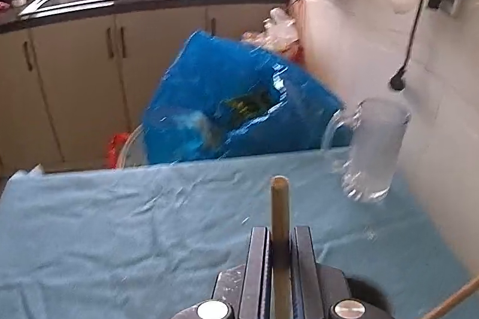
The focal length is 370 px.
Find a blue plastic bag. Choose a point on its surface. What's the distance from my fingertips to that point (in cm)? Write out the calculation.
Where the fingertips would meet: at (280, 238), depth ≈ 13.1 cm
Blue plastic bag: at (226, 100), depth ≈ 89.3 cm
Forward = object depth - fingertip depth = 89.3 - 13.1 = 76.2 cm
Right of the fingertips ≈ -13.4 cm
Down from the fingertips ≈ -13.9 cm
Total distance = sqrt(forward^2 + right^2 + down^2) = sqrt(76.2^2 + (-13.4)^2 + (-13.9)^2) = 78.6 cm
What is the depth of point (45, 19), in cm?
117.1
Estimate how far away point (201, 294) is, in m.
0.42
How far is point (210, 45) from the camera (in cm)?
79.6
